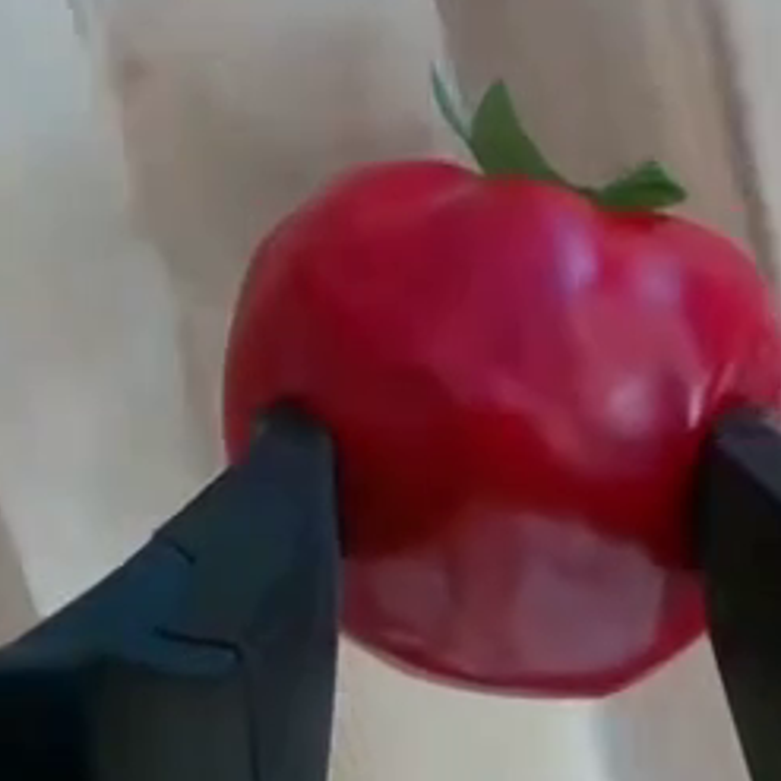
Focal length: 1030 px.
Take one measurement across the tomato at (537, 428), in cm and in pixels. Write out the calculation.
True span ≈ 6.3 cm
Endpoints: (366, 167), (681, 649)
Span in pixels = √((681 − 366)² + (649 − 167)²) = 576 px
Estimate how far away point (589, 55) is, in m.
0.15
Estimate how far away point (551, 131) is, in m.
0.15
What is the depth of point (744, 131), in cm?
15.6
